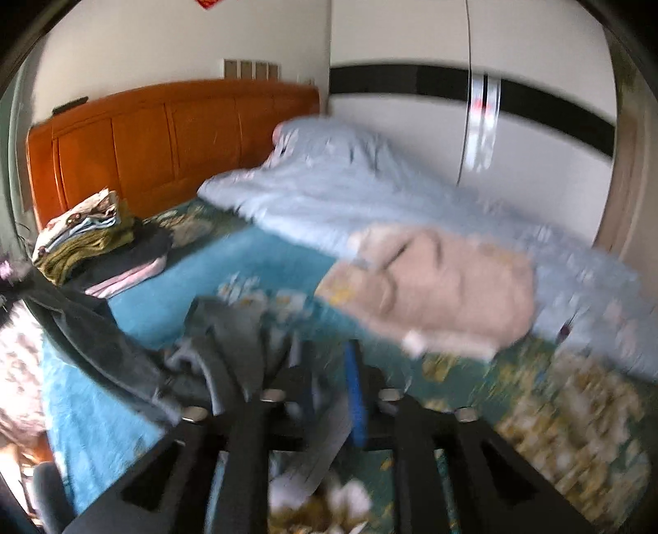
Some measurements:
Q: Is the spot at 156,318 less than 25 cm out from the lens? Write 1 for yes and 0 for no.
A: 0
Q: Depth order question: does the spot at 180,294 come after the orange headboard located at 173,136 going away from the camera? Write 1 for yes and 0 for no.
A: 0
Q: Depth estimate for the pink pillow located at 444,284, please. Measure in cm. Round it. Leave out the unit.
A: 47
